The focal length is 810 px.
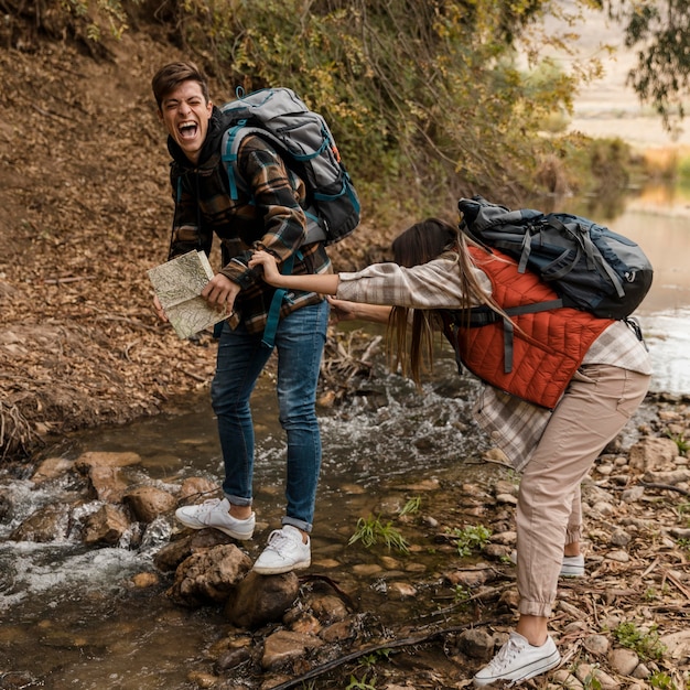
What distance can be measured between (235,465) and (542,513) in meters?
1.41

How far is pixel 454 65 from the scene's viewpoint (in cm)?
987

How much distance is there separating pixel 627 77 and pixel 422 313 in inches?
530

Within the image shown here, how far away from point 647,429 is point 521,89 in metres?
4.92

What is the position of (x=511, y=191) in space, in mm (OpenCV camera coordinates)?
(2005, -1846, 9711)

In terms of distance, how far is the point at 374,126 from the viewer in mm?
9070

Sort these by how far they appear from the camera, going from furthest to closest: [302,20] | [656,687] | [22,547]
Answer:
[302,20]
[22,547]
[656,687]

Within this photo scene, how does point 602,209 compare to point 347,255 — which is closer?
point 347,255

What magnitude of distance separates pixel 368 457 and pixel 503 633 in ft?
7.31

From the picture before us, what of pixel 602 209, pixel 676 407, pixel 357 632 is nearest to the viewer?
pixel 357 632

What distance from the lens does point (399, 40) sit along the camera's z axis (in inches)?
368

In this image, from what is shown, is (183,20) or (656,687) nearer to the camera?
(656,687)

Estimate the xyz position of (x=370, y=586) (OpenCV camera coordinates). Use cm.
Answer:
(12, 108, 360)

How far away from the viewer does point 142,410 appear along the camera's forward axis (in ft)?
18.8

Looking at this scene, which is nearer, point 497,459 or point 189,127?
point 189,127

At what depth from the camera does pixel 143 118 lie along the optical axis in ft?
33.7

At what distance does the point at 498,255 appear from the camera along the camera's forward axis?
2840 mm

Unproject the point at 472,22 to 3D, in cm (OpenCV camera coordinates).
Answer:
(151, -384, 962)

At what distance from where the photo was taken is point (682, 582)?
344 cm

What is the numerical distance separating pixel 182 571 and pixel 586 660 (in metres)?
1.69

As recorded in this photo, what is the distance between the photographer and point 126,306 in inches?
276

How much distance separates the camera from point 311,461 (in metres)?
3.32

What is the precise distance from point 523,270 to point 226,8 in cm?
721
